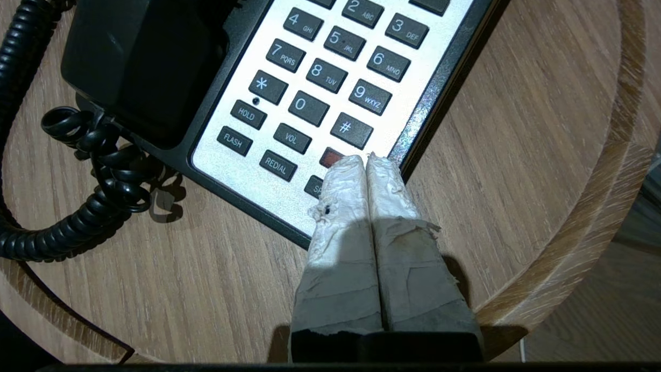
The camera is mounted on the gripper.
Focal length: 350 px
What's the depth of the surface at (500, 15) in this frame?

18 cm.

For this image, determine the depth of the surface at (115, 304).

17 cm.

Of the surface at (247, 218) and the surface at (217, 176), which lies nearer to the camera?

The surface at (217, 176).

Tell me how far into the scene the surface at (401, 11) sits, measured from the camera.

14 cm.

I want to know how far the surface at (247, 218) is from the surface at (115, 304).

8 cm.

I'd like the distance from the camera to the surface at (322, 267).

8 cm.

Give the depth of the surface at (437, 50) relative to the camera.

13 cm.

